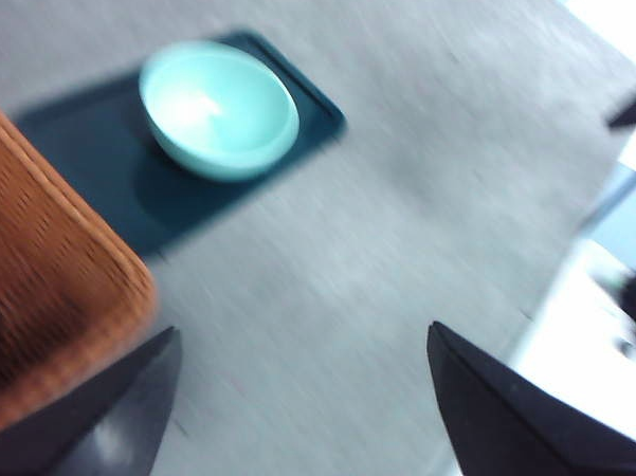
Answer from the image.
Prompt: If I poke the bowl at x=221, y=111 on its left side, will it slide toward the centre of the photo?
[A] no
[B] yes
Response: [B] yes

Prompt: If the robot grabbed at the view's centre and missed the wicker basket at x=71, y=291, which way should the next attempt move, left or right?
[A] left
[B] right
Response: [A] left

